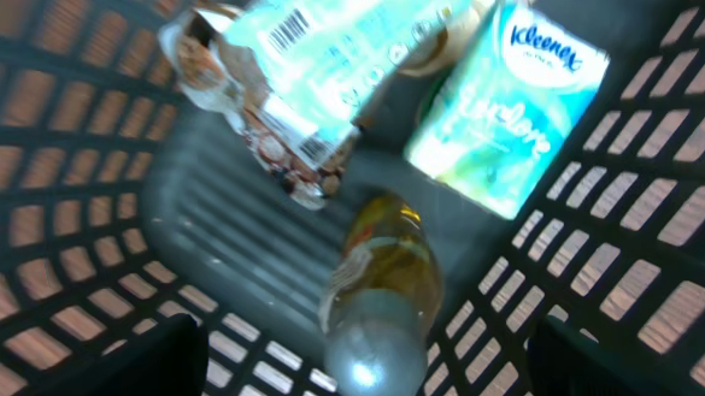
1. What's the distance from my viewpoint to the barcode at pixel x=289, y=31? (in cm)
20.6
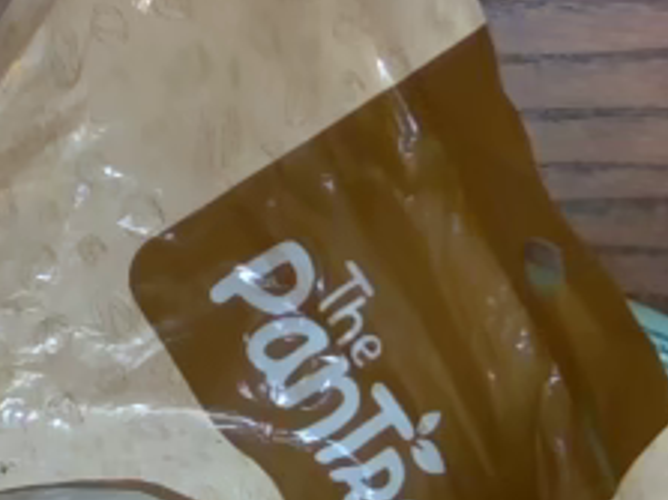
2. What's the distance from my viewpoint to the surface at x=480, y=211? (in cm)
13.9
